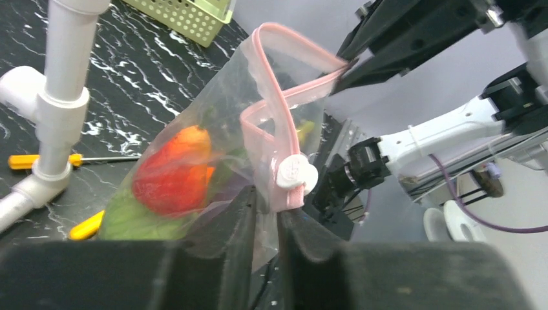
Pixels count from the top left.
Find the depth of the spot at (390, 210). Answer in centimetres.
75.7 centimetres.
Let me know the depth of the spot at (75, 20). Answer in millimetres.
165 millimetres.
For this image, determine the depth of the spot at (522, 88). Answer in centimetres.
42.3 centimetres.
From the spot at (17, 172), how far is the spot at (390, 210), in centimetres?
77.2 centimetres.
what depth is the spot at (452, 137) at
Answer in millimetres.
484 millimetres.
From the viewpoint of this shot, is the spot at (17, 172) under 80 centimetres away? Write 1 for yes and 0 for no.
1
